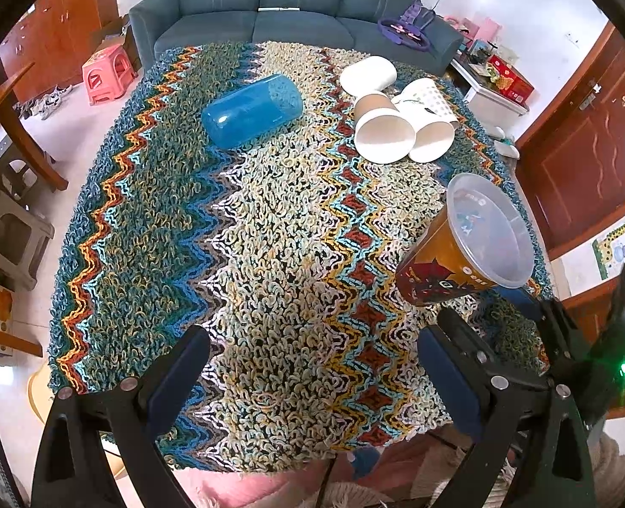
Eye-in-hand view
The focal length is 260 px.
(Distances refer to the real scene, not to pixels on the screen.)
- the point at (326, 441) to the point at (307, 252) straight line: 16.4 cm
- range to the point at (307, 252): 23.5 cm
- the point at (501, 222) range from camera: 17.0 cm
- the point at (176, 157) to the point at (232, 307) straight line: 18.5 cm
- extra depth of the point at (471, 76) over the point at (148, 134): 87.0 cm
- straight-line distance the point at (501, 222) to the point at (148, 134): 39.2 cm
